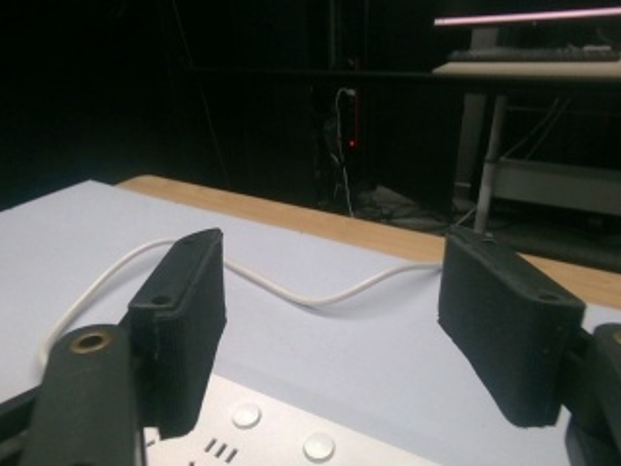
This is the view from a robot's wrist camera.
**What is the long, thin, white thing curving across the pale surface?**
A cable

**the depth at the surface at (491, 171)? (in inches)**
59.6 in.

**25 in: is the surface at (330, 294) farther than that from the camera? (Y/N)**
N.

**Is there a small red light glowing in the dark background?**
Yes, there is.

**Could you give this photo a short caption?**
An open black gripper hovers over a table with a pale cover and a white cable lying across it.

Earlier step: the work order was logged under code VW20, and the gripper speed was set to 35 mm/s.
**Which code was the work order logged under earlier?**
The work order was logged under code VW20.

